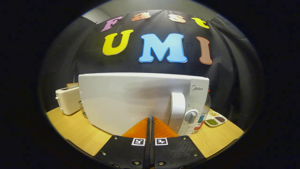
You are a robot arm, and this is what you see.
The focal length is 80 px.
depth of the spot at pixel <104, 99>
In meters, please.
Somewhere near 0.152 m.
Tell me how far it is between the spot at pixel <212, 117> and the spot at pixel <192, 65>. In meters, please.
Around 0.407 m.
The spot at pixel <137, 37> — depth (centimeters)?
Roughly 49.2 cm from the viewpoint.
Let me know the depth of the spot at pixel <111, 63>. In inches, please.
The camera is 21.1 in from the spot at pixel <111, 63>.
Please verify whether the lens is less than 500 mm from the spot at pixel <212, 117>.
Yes
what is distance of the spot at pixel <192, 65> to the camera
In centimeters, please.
I'd estimate 47.0 cm.
